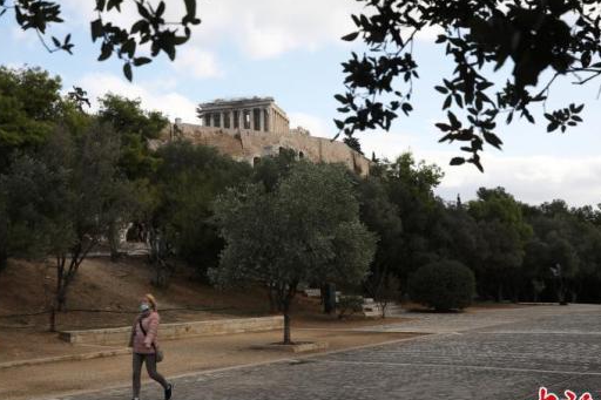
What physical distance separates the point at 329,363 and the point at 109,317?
1332 centimetres

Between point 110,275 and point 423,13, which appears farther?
point 110,275

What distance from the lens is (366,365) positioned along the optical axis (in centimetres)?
1593

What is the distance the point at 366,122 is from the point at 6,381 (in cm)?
1107

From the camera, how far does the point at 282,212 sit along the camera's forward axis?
20908 mm

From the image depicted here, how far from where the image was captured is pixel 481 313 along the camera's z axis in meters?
39.2

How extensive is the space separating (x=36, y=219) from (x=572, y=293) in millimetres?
61464

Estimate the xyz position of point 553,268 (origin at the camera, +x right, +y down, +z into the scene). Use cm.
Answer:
(2198, 592, 5889)

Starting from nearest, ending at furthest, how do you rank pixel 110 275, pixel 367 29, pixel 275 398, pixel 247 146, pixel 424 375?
pixel 367 29, pixel 275 398, pixel 424 375, pixel 110 275, pixel 247 146

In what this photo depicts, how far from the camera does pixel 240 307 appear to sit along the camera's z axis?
34941mm

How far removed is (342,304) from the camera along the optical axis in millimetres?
32851

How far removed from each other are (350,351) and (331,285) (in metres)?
16.3

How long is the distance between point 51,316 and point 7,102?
13169mm

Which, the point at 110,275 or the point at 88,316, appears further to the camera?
the point at 110,275

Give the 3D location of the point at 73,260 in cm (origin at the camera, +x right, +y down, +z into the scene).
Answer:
(-904, 243, 2597)

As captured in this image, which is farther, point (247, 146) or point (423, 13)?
point (247, 146)

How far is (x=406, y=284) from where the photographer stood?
45.6 meters

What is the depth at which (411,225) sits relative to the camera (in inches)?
1788

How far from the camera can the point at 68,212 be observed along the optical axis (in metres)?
20.1

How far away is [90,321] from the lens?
2542 centimetres

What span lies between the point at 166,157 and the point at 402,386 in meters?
35.1

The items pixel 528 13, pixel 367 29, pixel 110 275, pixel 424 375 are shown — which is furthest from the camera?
pixel 110 275

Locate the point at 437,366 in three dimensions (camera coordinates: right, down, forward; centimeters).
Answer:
(312, 381, 1535)
